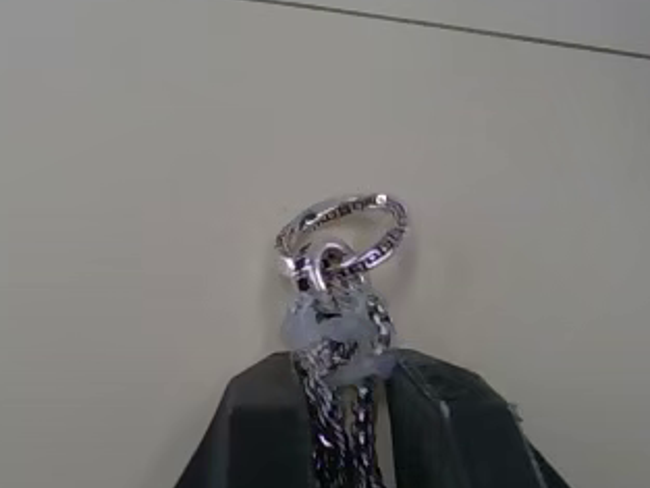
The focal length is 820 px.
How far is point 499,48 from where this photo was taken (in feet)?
0.508

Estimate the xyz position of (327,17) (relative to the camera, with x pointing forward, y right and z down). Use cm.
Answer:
(15.8, 0.0, -4.2)

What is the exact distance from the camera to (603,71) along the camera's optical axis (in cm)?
15.2

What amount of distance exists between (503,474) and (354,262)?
4.5cm

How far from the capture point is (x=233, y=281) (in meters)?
0.113

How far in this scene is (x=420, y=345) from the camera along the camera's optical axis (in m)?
0.106

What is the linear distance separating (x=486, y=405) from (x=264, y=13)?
10.4cm

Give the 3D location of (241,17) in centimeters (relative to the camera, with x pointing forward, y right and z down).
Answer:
(15.7, -1.6, -4.2)

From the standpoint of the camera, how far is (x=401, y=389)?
84 millimetres

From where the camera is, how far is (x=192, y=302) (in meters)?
0.111

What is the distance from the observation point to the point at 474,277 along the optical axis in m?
0.116

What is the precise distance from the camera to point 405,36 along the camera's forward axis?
0.509 ft
